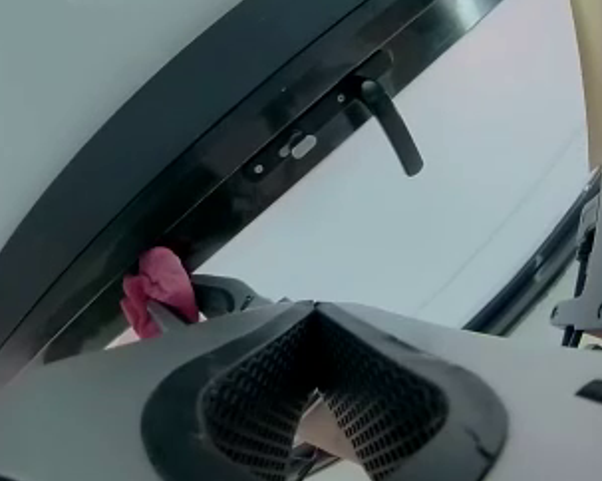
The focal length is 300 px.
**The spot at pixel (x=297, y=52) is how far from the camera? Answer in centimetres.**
around 22.3 cm

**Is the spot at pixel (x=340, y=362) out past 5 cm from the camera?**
yes

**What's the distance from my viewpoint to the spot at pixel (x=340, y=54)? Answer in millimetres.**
around 237 mm

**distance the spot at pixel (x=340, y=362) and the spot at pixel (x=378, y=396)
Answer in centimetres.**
around 1.9 cm

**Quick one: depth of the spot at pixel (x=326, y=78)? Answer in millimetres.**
around 249 mm

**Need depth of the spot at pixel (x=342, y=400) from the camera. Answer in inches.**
around 4.2 in

